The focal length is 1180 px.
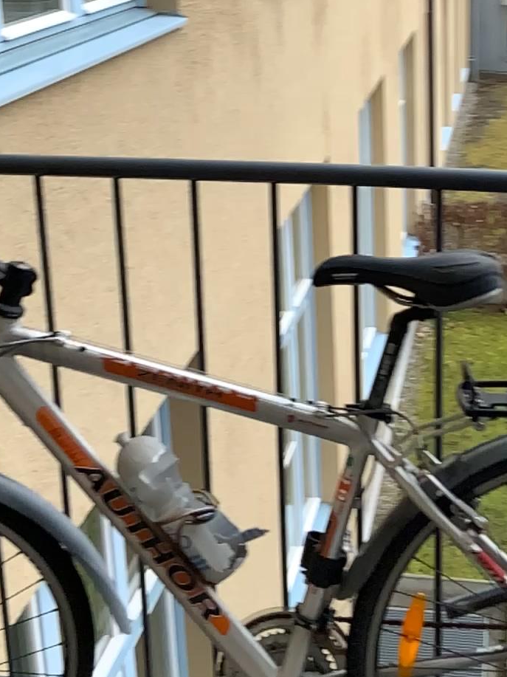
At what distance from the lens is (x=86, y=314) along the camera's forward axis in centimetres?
365

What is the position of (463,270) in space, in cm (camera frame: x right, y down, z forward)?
(29, -9, 160)

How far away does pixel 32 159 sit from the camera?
181 cm

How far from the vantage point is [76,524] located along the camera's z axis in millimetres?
1800

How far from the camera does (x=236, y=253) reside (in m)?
1.84

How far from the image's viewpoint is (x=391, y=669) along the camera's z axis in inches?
74.3

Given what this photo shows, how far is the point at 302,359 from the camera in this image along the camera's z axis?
1842 millimetres

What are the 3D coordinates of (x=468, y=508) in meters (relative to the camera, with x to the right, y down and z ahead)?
(0.33, 0.26, 1.86)

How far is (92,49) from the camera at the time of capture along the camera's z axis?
3583 millimetres

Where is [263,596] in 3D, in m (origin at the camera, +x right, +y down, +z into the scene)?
(0.02, 0.38, 1.81)

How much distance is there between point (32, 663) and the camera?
209 cm

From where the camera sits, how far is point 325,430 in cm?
167
